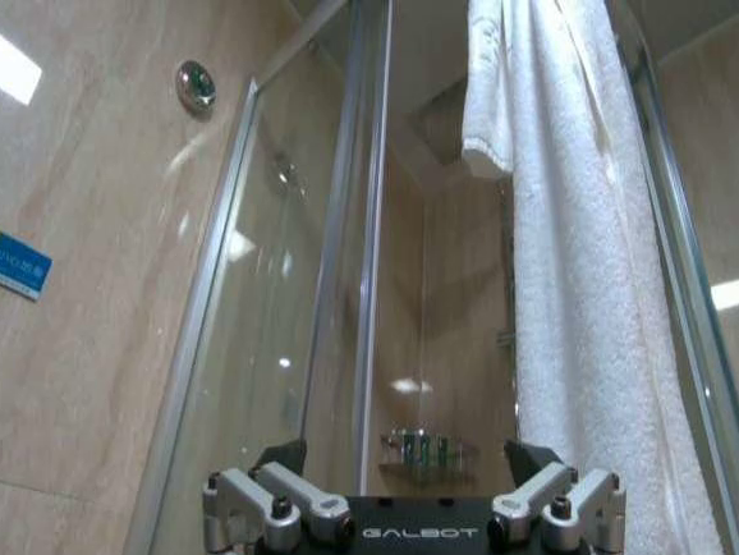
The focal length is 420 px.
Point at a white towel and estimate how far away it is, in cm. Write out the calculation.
Position in the image: (550, 120)
Edges: (516, 323), (664, 293)
Span in pixels = √((664 - 516)² + (323 - 293)²) = 151 px
Physical span ≈ 15.9 cm
Distance from the camera = focal length · physical span / span in pixels = 420 · 15.9 / 151 = 44.2 cm
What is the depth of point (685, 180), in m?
1.193
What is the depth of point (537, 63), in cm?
54.4
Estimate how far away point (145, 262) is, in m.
0.801
